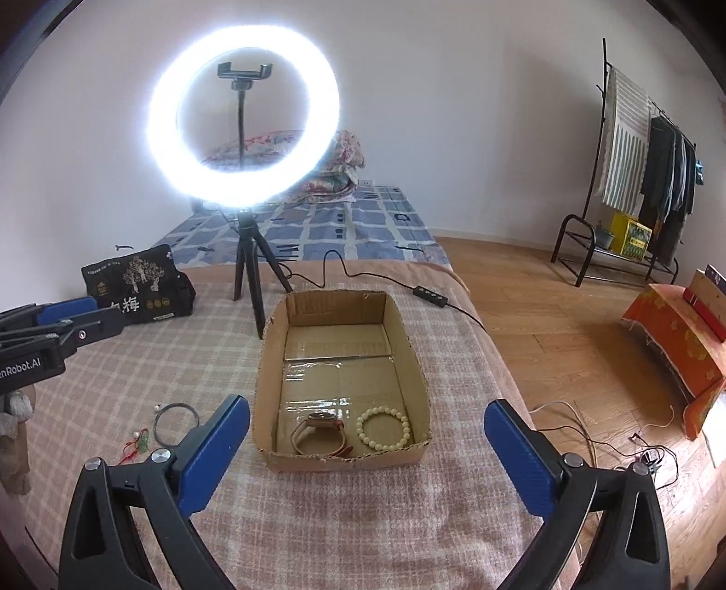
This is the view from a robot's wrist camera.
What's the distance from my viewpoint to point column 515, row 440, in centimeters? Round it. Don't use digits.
Seven centimetres
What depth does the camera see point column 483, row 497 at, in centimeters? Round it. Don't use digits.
Twenty-two centimetres
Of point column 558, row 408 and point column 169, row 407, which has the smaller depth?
Point column 169, row 407
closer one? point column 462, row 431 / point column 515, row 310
Point column 462, row 431
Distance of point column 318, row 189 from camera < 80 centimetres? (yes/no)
No
